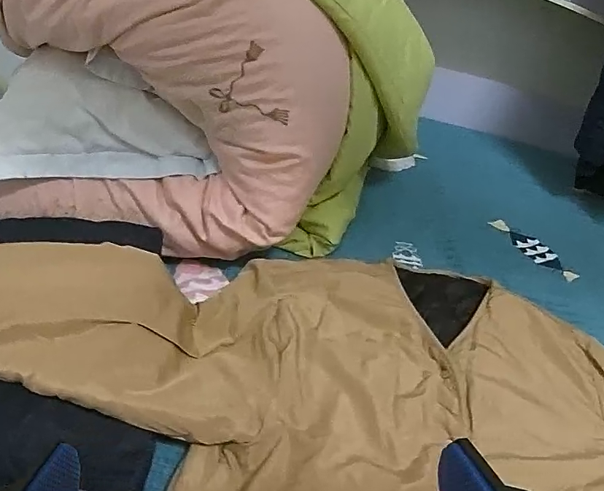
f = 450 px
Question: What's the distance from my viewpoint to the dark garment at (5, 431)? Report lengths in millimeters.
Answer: 277 millimeters

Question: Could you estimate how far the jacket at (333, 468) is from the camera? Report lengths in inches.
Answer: 13.4 inches

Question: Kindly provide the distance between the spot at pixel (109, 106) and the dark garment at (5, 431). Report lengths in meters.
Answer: 0.391 meters

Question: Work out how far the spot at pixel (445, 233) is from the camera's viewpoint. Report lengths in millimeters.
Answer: 678 millimeters

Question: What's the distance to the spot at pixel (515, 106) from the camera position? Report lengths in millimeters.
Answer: 978 millimeters

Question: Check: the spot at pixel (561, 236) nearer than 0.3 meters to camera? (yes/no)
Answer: no

